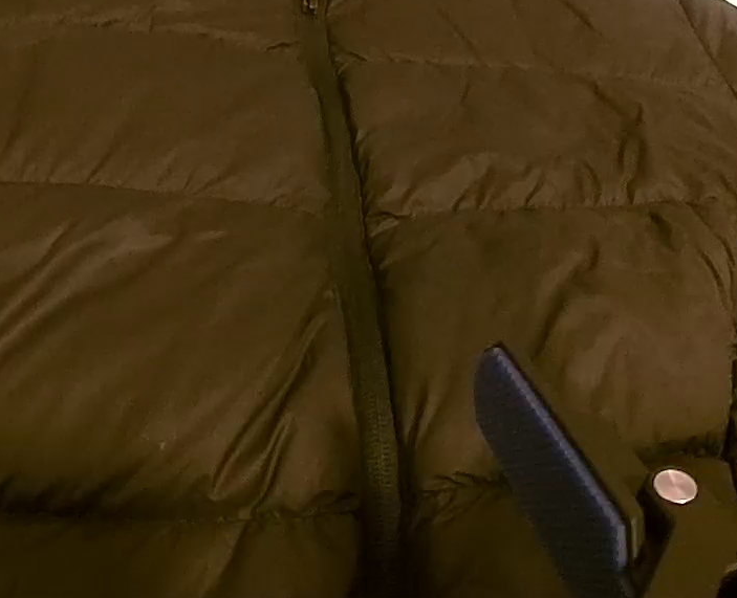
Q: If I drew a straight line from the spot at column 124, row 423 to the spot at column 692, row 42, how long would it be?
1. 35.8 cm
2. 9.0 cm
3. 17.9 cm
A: 1. 35.8 cm
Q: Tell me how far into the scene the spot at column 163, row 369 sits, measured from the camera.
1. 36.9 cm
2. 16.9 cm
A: 2. 16.9 cm
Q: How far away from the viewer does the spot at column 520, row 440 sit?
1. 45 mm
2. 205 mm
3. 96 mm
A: 3. 96 mm
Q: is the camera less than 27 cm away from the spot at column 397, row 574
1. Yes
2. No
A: 1. Yes
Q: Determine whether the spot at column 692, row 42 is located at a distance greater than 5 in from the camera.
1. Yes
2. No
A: 1. Yes
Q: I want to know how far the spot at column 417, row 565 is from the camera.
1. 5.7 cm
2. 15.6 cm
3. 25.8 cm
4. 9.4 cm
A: 2. 15.6 cm
